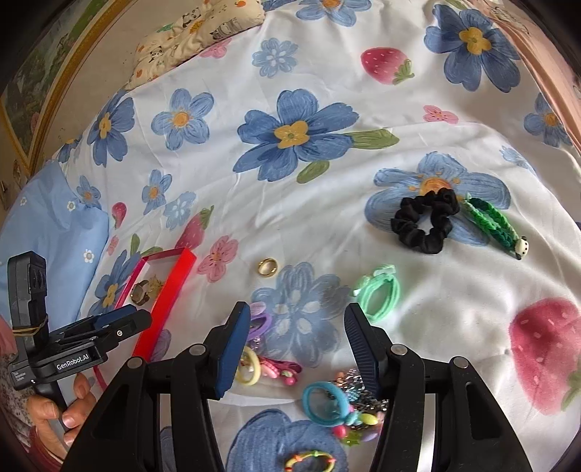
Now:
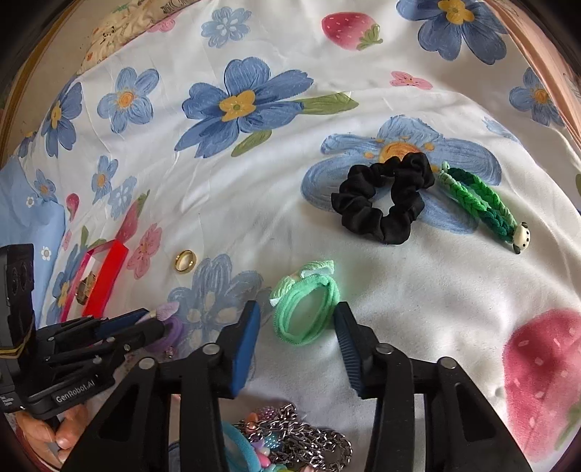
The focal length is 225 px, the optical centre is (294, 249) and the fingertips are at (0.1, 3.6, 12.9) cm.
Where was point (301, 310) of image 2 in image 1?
[374, 298]
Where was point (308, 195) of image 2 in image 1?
[370, 218]
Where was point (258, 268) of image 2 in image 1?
[336, 272]
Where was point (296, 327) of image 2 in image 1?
[372, 309]
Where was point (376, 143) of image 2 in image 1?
[416, 178]
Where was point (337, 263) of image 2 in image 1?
[396, 266]
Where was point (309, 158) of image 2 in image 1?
[366, 188]
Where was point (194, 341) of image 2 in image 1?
[281, 328]
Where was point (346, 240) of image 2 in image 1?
[401, 251]
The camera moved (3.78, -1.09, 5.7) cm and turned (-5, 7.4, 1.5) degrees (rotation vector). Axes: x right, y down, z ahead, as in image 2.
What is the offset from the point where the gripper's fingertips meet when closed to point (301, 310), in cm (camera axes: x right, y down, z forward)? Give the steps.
Same point in image 1: (374, 298)
Lens distortion: too large to triangulate
Depth by eye ≈ 12.2 cm
Right of the camera = (x − centre x) × depth / focal length = (301 − 294) × 12.2 / 225 = 0.4 cm
Down from the camera = (y − centre y) × depth / focal length = (310 − 249) × 12.2 / 225 = 3.3 cm
From the fingertips = (right, down, depth) − fingertips = (0.4, 3.3, 12.2) − (0.1, 3.6, 12.9) = (0.3, -0.3, -0.7) cm
Between the fingers? yes
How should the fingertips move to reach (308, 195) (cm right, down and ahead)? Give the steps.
Same point in image 1: (370, 218)
Lens distortion: too large to triangulate
Depth by eye ≈ 16.8 cm
Right of the camera = (x − centre x) × depth / focal length = (308 − 294) × 16.8 / 225 = 1.0 cm
Down from the camera = (y − centre y) × depth / focal length = (195 − 249) × 16.8 / 225 = -4.0 cm
From the fingertips = (right, down, depth) − fingertips = (1.0, -4.0, 16.8) − (0.1, 3.6, 12.9) = (0.9, -7.6, 3.9) cm
Between the fingers? no
